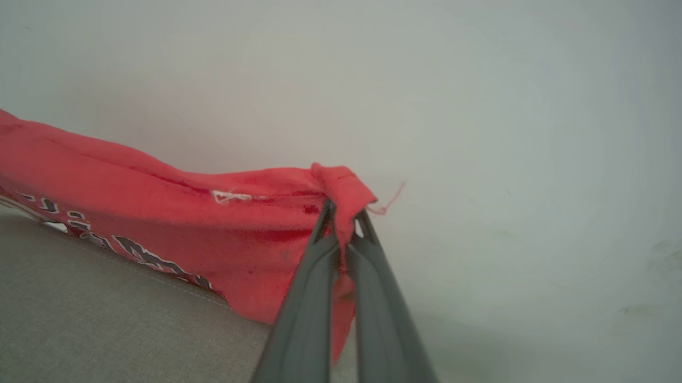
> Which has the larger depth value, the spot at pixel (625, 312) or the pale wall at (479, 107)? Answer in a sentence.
Comparing the spot at pixel (625, 312) with the pale wall at (479, 107), the object at greater depth is the spot at pixel (625, 312).
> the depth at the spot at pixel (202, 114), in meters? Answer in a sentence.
The camera sees the spot at pixel (202, 114) at a depth of 0.307 m.
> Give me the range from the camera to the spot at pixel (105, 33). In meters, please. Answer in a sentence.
The spot at pixel (105, 33) lies at roughly 0.282 m from the camera.
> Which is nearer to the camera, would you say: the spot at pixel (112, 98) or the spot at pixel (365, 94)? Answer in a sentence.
The spot at pixel (112, 98) and the spot at pixel (365, 94) differ in depth, and the closer of them is the spot at pixel (365, 94).
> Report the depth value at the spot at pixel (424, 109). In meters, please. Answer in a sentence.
The spot at pixel (424, 109) sits 0.253 m from the camera.
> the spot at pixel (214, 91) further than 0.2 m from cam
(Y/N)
Y
